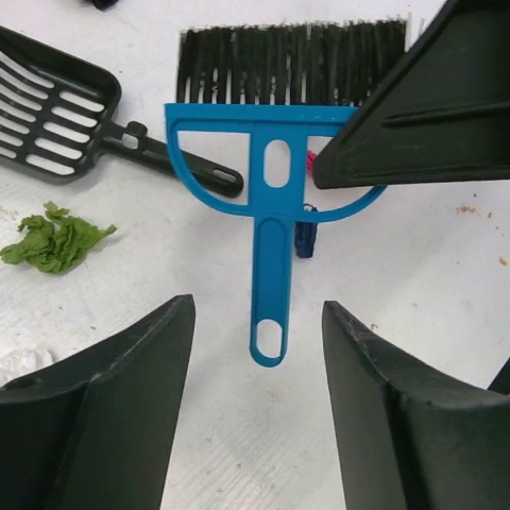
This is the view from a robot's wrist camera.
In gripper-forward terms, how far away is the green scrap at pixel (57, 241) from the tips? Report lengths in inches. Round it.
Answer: 4 inches
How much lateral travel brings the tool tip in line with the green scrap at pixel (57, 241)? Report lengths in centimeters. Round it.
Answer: 14 centimeters to the left
